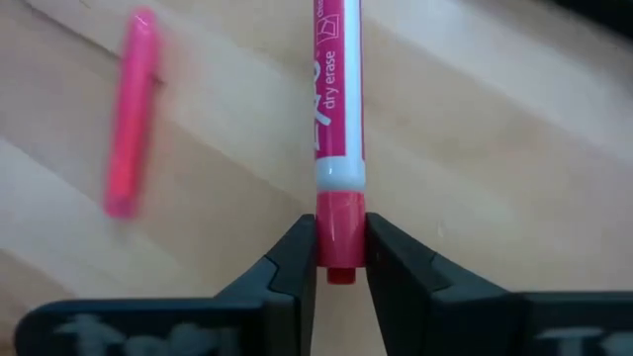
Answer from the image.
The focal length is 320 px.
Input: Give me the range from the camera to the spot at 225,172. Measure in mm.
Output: Somewhere near 133 mm.
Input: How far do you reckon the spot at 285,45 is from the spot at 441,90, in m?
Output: Just about 0.072 m.
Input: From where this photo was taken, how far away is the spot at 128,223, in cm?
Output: Roughly 12.8 cm.
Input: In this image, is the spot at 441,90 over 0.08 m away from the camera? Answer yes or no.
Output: Yes
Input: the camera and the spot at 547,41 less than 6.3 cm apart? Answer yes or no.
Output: No
